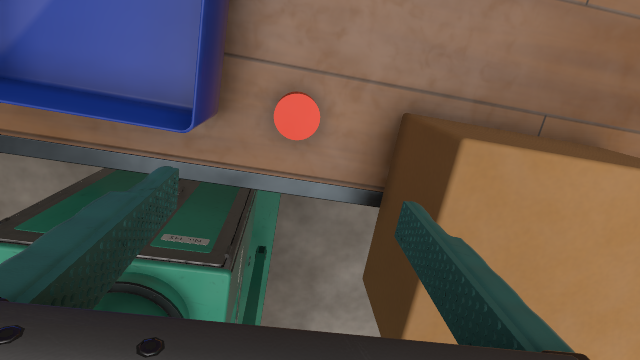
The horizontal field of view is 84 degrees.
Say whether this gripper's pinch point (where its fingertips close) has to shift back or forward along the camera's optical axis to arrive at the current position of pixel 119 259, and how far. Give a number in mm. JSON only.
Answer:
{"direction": "back", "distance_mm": 74}

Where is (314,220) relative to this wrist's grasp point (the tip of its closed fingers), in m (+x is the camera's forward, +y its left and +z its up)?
(1.181, 0.005, -0.144)

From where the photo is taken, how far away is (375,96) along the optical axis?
0.466 metres

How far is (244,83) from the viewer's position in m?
0.449

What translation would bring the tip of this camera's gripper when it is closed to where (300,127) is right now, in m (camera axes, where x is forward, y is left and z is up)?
(0.226, 0.008, 0.078)

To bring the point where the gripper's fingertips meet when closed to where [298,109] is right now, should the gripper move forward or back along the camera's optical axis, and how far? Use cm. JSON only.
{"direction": "forward", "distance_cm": 21.9}

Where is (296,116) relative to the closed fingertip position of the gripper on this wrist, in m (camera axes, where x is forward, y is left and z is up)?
(0.221, 0.012, 0.091)

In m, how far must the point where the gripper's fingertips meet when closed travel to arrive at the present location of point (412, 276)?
0.210

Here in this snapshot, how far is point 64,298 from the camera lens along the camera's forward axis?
99 mm

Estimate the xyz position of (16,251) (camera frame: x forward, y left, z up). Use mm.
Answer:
(523, 447, -105)

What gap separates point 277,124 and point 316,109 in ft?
0.166

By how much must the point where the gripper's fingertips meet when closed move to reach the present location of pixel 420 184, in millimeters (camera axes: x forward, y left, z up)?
(171, -123, 9)

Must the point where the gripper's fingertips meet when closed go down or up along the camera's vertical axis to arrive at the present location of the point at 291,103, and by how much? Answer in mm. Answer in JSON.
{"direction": "up", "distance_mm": 105}

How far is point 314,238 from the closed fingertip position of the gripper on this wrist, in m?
1.224

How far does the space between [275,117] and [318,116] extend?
5.2cm

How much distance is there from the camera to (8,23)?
0.407 metres

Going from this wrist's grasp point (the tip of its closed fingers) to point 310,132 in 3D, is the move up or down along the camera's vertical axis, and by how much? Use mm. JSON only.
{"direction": "up", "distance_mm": 72}

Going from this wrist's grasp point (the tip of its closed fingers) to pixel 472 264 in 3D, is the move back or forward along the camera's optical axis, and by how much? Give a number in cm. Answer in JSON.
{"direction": "back", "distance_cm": 6.3}

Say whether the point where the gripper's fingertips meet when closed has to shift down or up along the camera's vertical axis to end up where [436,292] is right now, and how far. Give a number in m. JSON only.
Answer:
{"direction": "down", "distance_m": 0.035}

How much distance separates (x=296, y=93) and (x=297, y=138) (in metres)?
0.054
